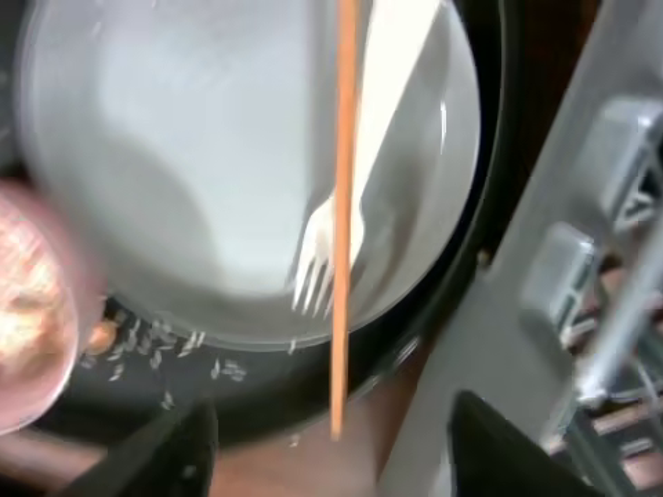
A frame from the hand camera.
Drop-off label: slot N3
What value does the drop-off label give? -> The drop-off label gives slot N3.
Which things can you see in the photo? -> Fork, thin stick, round dish, pink bowl, scattered white bits, grey frame
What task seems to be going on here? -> Possibly handling utensils and dishes
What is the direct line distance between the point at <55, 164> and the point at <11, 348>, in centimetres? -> about 9.5 cm
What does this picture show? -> A white fork and a thin orange-brown stick are over a pale round dish on a dark surface, with a pink bowl to the left and a grey metal or plastic structure to the right.
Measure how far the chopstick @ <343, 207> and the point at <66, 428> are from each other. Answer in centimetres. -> about 20.7 cm
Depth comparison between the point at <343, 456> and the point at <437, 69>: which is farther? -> the point at <343, 456>
